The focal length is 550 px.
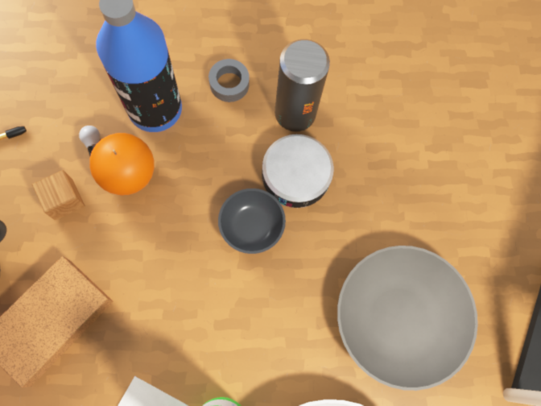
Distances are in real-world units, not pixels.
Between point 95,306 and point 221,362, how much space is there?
0.498 feet

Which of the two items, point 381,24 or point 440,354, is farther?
point 381,24

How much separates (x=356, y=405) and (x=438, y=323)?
0.148 meters

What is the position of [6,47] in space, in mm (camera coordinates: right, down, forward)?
(-340, -200, 716)

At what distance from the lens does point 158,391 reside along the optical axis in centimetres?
60.5

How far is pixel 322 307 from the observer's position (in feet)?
2.097

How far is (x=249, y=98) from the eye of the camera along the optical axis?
2.326 ft

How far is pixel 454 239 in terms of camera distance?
2.190 ft

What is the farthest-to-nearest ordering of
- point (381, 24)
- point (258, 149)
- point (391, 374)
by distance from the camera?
1. point (381, 24)
2. point (258, 149)
3. point (391, 374)

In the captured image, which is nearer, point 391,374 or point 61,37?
point 391,374

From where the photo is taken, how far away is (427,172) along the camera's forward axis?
69.0 cm

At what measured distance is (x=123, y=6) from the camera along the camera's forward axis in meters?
0.497

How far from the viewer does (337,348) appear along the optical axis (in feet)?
2.057

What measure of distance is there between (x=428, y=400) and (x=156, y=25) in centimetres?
50.1

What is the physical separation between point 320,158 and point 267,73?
0.485 feet

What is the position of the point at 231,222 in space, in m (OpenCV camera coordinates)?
(-0.046, 0.024, 0.656)

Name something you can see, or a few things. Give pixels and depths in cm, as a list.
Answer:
- cube (58, 195): 62.5 cm
- can (297, 171): 64.7 cm

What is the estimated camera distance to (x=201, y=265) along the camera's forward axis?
64.7 centimetres
